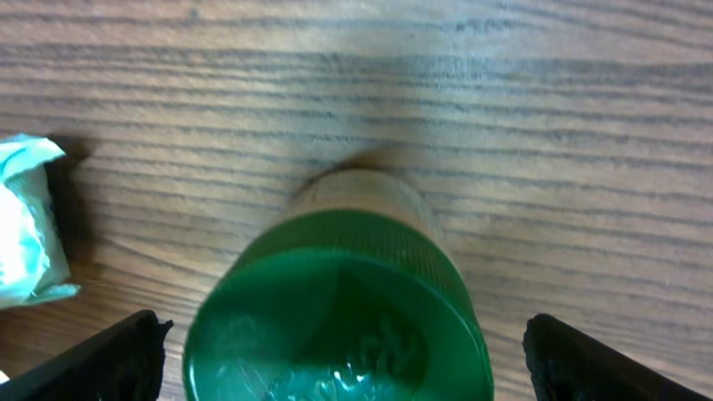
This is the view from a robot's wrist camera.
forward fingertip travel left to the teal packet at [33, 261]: 4 cm.
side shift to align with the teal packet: Left by 12 cm.
